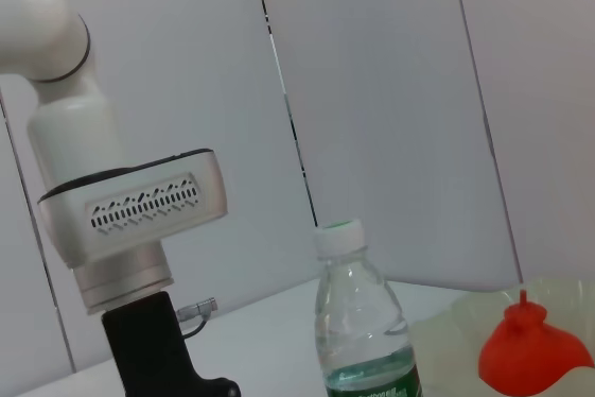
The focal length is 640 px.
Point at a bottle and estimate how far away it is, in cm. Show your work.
Position in the image: (366, 335)
Edge pixels: (315, 334), (402, 314)
Span in the image = sqrt((402 - 315)**2 + (334 - 314)**2) = 89 px
Physical span ~ 5.7 cm
Distance = focal length * physical span / span in the image = 640 * 5.7 / 89 = 41.0 cm
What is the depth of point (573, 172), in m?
0.642
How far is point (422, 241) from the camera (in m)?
0.852
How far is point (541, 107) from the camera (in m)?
0.654
